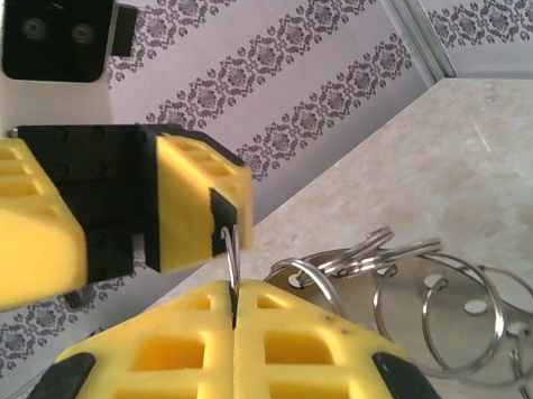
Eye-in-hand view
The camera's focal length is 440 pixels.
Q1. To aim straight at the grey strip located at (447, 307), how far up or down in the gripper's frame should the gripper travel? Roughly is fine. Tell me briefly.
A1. Estimate: 208 mm down.

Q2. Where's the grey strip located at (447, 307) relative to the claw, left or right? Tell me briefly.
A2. I'd say right.

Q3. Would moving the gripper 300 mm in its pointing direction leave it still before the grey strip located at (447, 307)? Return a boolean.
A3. false

